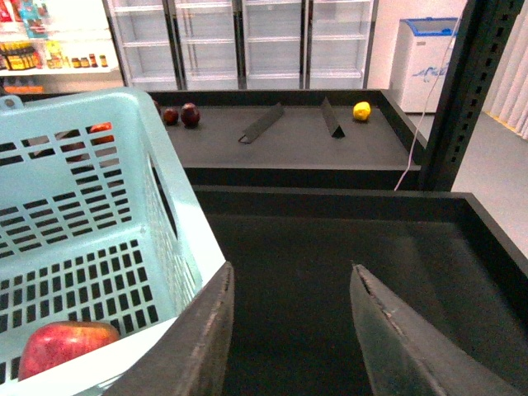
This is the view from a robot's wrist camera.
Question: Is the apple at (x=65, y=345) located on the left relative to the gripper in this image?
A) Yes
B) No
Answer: A

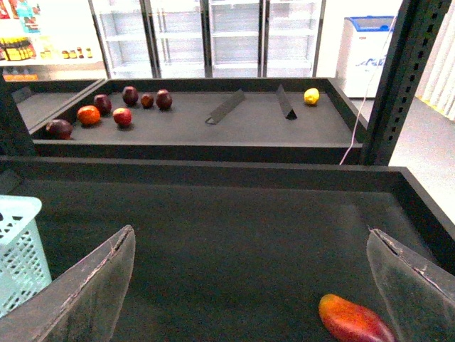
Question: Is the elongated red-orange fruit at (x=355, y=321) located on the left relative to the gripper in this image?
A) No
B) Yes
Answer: A

